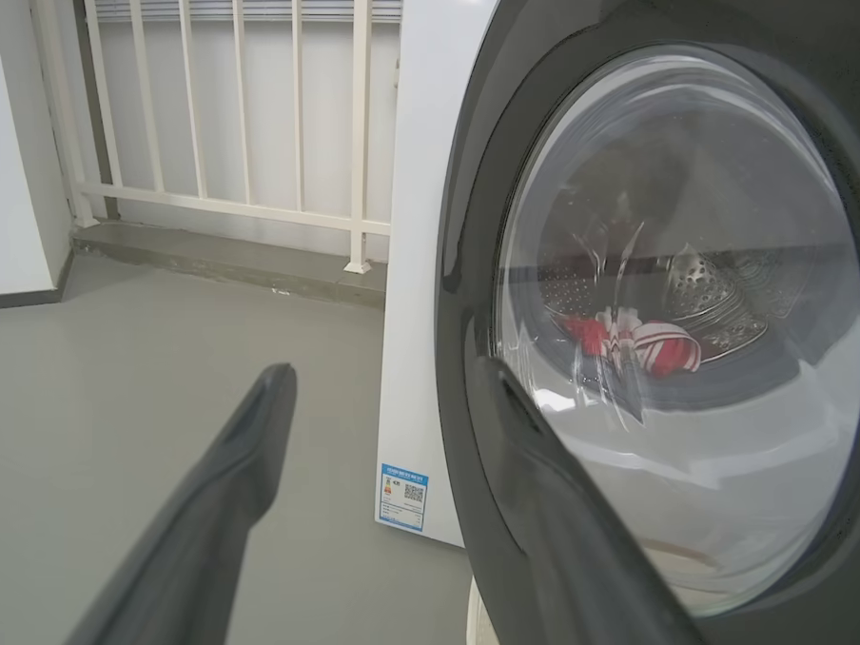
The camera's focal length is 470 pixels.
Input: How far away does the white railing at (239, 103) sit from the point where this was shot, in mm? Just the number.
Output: 1200
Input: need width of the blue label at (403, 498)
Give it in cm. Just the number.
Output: 6.4
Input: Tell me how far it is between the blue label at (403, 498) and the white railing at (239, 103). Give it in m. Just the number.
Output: 1.053
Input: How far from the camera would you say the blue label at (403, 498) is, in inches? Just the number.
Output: 23.2
